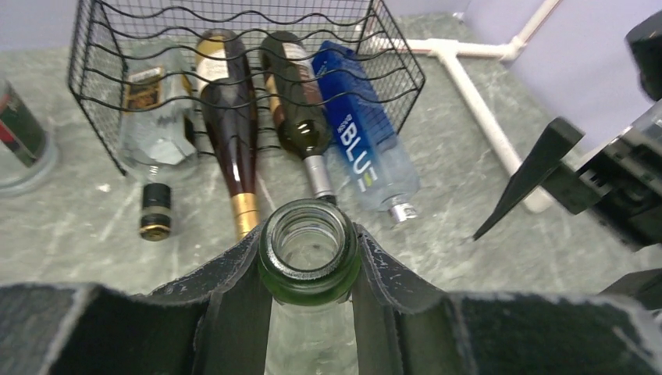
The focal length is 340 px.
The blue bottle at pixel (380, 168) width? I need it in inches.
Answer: 3.0
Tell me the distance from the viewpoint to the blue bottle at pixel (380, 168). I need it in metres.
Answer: 0.400
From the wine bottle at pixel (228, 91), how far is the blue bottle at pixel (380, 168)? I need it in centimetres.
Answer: 21.1
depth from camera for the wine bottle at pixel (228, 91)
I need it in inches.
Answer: 16.5
